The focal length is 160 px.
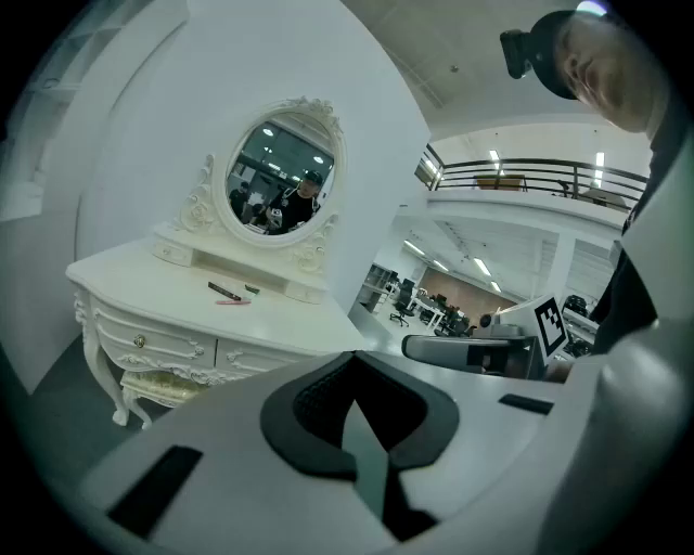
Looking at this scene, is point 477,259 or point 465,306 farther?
point 465,306

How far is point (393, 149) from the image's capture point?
77.0cm

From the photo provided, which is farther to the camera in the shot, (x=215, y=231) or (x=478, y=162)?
(x=478, y=162)

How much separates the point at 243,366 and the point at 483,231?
3718 millimetres

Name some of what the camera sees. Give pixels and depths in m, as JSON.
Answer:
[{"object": "pencil", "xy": [231, 302], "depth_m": 0.431}]

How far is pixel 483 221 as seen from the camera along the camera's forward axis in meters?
2.123

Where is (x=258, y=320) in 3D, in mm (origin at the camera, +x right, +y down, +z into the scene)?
(-259, 132, 430)

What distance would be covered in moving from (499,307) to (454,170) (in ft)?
13.308

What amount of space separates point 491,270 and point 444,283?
61.12 inches

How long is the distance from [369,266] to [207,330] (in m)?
0.846

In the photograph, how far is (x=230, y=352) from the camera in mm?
354

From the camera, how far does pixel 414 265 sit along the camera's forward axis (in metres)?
4.696

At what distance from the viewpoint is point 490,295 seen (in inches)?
158.19

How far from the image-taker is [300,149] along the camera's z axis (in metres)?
0.615

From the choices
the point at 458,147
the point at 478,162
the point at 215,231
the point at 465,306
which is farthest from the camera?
the point at 465,306

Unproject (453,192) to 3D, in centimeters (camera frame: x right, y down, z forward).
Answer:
(189.2, -148.4, 246.6)

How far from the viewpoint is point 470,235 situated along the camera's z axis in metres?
3.152

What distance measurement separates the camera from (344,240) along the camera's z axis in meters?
0.828
